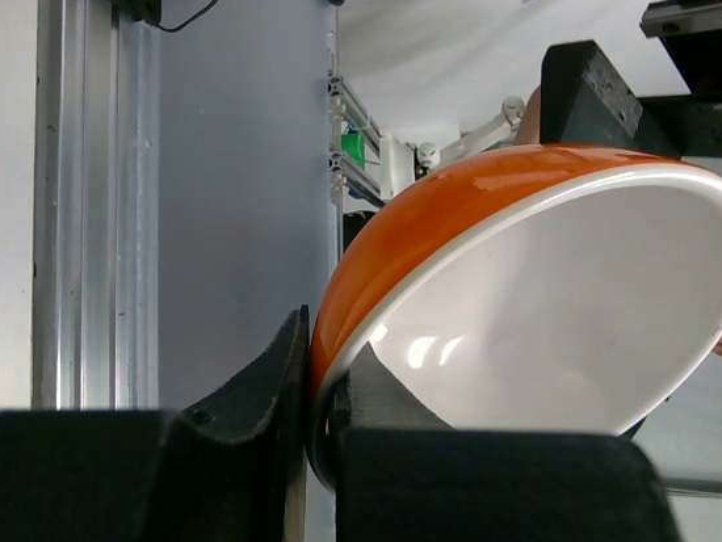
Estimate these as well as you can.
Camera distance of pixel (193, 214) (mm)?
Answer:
421 mm
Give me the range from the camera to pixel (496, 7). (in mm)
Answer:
1233 mm
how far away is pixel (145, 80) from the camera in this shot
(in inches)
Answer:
14.2 in
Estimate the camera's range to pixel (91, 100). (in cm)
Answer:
31.1 cm
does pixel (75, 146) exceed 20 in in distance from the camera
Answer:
No
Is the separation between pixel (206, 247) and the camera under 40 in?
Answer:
Yes
